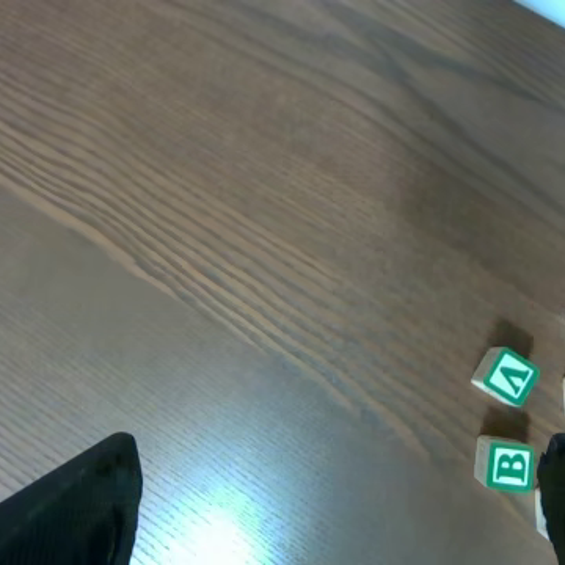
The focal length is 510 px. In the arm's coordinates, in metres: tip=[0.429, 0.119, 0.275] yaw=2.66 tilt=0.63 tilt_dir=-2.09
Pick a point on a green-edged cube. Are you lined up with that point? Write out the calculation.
Green-edged cube: pixel (506, 375)
Where the gripper would land if it went straight down: (324, 395)
Error right in the picture ~ 0.123 m
Error up in the picture ~ 0.015 m
Picture right, in the arm's axes = (cos(yaw), sin(yaw)) = (cos(2.66), sin(2.66)) = (-0.886, 0.463)
Picture up, in the arm's axes = (-sin(yaw), cos(yaw)) = (-0.463, -0.886)
Move = error right * picture right + error up * picture up = 0.123 * (-0.886, 0.463) + 0.015 * (-0.463, -0.886) = (-0.116, 0.044) m
Goal = tip + move = (0.429, 0.119) + (-0.116, 0.044) = (0.313, 0.163) m
Length of the move = sqrt((-0.116)**2 + 0.044**2) = 0.124 m
Lined up (within 0.02 m)? 0.124 >= 0.02, so no
